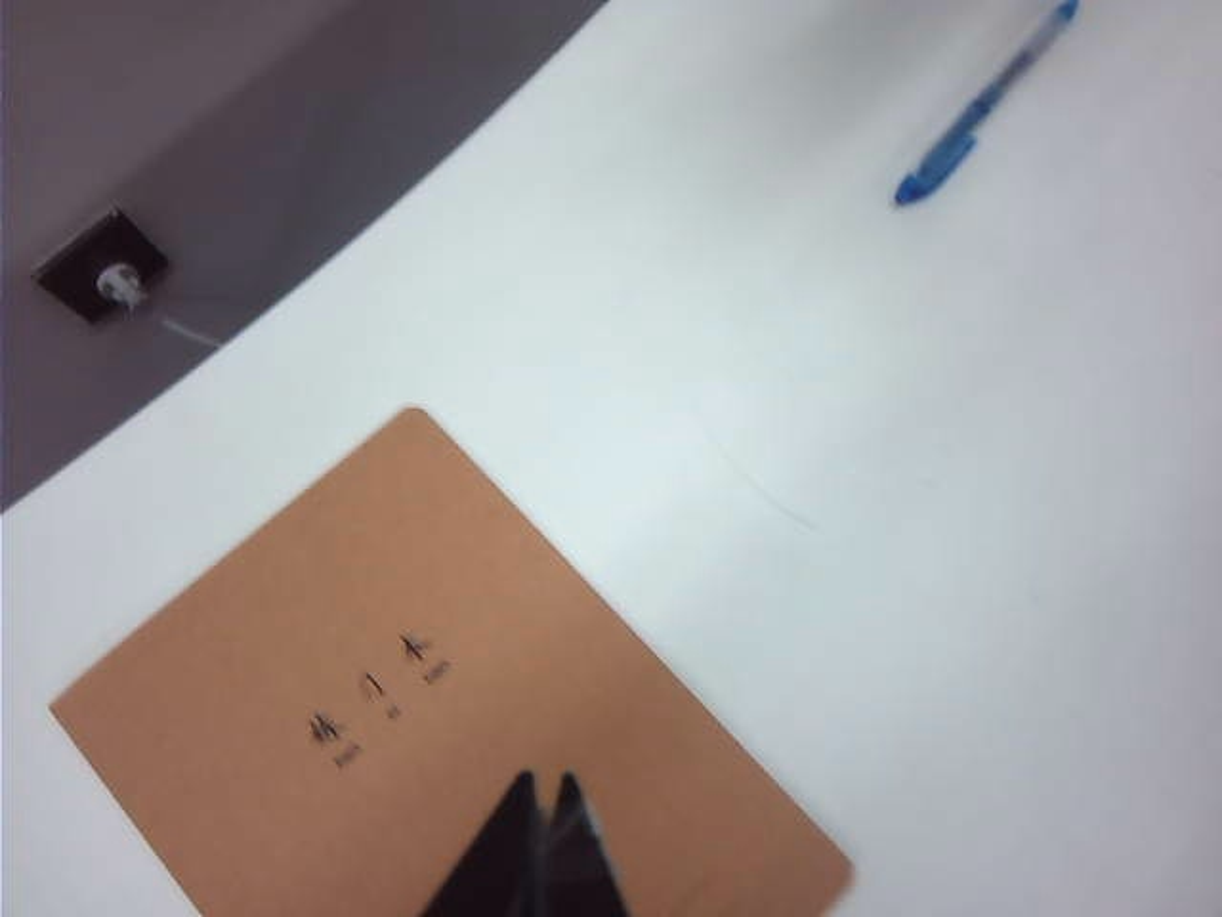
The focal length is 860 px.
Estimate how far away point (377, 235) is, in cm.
39.4
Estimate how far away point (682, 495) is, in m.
0.358
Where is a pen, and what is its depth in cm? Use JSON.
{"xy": [957, 142], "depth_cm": 40.8}
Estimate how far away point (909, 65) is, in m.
0.424
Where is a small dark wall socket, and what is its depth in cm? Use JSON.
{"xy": [111, 239], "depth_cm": 71.7}
